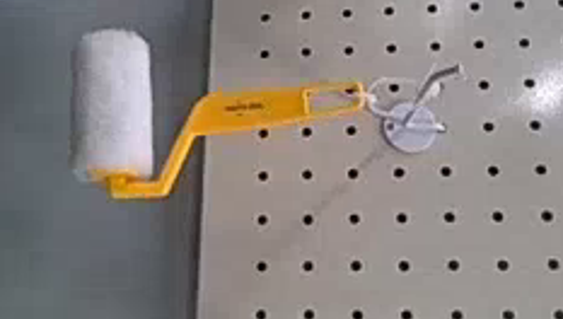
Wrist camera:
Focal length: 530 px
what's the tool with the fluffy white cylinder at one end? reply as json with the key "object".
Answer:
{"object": "paint roller"}
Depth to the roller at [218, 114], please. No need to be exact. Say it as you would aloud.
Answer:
eleven inches
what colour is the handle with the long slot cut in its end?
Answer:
it's a yellow-orange colour.
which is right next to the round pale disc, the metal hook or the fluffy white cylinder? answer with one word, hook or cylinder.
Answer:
hook
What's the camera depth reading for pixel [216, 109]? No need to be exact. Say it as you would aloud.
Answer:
eleven inches
